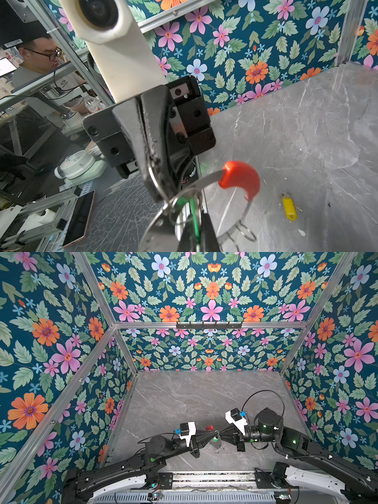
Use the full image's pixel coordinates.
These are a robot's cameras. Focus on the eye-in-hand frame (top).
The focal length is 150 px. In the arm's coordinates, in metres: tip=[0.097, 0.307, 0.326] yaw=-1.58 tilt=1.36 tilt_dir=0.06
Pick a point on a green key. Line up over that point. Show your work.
Green key: pixel (194, 215)
Going straight down, the gripper lands at: (195, 221)
Offset right in the image: about 0.003 m
Offset up in the image: about -0.002 m
Image right, in the arm's axes = (cos(yaw), sin(yaw)) = (cos(-1.58), sin(-1.58)) = (-0.009, -1.000)
Image up, in the arm's axes = (-sin(yaw), cos(yaw)) = (1.000, -0.009)
Move = offset right * image right + offset up * image up = 0.003 * (-0.009, -1.000) + (-0.002) * (1.000, -0.009) = (-0.002, -0.003) m
Target = tip + move = (0.097, 0.307) + (-0.002, -0.003) = (0.095, 0.304) m
Distance to move = sqrt((-0.002)^2 + (-0.003)^2) = 0.004 m
Lined up before moving (within 0.02 m)? 0.004 < 0.02, so yes
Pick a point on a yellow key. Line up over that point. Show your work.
Yellow key: pixel (289, 207)
Going straight down, the gripper lands at: (195, 221)
Offset right in the image: about 0.126 m
Offset up in the image: about 0.131 m
Image right, in the arm's axes = (cos(yaw), sin(yaw)) = (cos(-1.58), sin(-1.58)) = (-0.009, -1.000)
Image up, in the arm's axes = (-sin(yaw), cos(yaw)) = (1.000, -0.009)
Move = offset right * image right + offset up * image up = 0.126 * (-0.009, -1.000) + 0.131 * (1.000, -0.009) = (0.130, -0.127) m
Target = tip + move = (0.097, 0.307) + (0.130, -0.127) = (0.227, 0.180) m
Distance to move = sqrt(0.130^2 + (-0.127)^2) = 0.182 m
Lined up before moving (within 0.02 m)? 0.182 >= 0.02, so no
